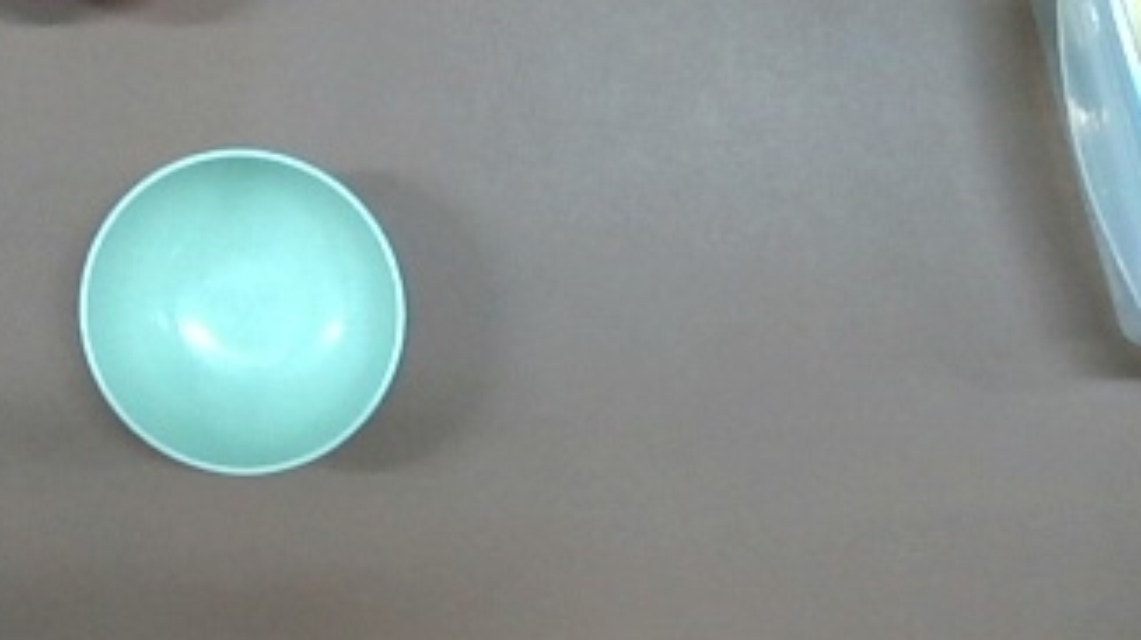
Operator: What's the distance from my viewpoint to the blue bowl seen at (236, 288)? In centimetres, please. Just the number.
Robot: 59.6
Operator: Looking at the blue bowl seen at (236, 288), how wide is it? In centimetres, please. Just the number.
Robot: 13.7
